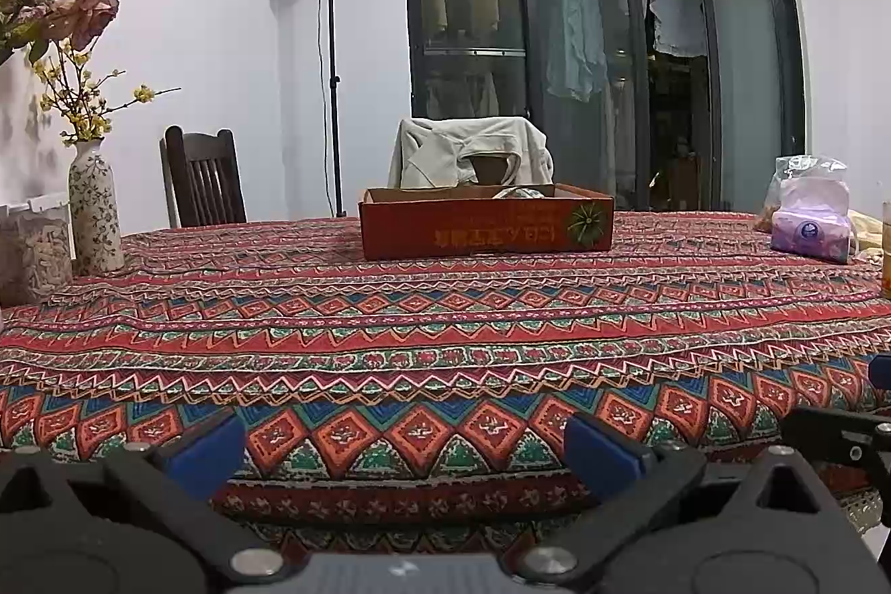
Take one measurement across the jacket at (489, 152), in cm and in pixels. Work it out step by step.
Real size ≈ 51.4 cm
Endpoints: (393, 154), (549, 151)
Apparent size = √((549 − 393)² + (154 − 151)²) = 156 px
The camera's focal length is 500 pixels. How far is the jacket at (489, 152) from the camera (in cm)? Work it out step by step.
Distance from the camera = focal length × real size ÷ apparent size = 500 × 51.4 ÷ 156 = 164.7 cm
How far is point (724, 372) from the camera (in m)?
0.271
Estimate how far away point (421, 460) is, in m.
0.227
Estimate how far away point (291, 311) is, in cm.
43.0
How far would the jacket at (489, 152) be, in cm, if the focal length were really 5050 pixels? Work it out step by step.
Distance from the camera = focal length × real size ÷ apparent size = 5050 × 51.4 ÷ 156 = 1663.9 cm
